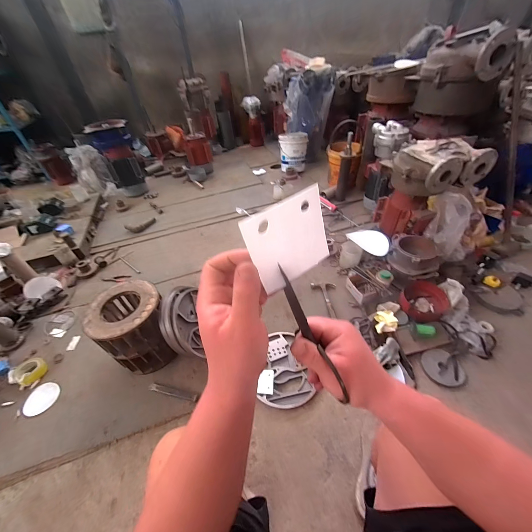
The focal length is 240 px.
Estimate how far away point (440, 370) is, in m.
1.035
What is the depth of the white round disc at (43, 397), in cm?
105.6
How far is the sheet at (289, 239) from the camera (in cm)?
25.3
